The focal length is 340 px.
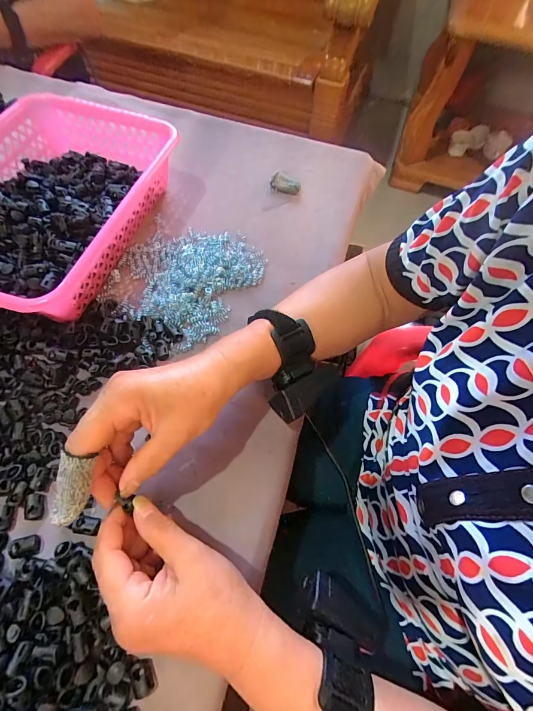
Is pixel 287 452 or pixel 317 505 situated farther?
pixel 317 505

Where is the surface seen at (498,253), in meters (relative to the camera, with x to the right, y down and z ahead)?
(0.149, -0.065, 0.220)

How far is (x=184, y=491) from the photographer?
12.10 inches

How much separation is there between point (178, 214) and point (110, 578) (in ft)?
1.40

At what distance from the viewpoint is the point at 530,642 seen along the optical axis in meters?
0.17

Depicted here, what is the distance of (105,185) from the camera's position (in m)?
0.43

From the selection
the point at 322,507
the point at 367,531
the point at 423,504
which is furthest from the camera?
the point at 322,507

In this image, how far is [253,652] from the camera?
0.706ft

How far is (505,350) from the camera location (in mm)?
228

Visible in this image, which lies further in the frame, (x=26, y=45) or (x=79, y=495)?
(x=26, y=45)

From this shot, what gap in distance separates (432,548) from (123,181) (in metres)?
0.52

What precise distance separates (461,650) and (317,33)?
5.774 feet

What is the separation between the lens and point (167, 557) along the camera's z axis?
0.756 ft

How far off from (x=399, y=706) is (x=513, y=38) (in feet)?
5.92

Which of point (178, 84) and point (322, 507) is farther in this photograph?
point (178, 84)

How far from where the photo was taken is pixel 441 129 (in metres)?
1.27

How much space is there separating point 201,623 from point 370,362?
35.0 centimetres

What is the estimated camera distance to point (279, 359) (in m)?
0.30

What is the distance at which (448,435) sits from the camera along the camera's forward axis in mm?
249

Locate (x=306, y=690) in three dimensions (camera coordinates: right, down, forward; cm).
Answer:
(2.5, 20.4, 20.9)

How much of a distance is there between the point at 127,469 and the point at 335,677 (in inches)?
7.43

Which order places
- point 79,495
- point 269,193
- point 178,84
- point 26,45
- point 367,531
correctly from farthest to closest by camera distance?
point 178,84, point 26,45, point 269,193, point 367,531, point 79,495

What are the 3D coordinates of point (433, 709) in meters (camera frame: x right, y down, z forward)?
(0.113, 0.238, 0.230)
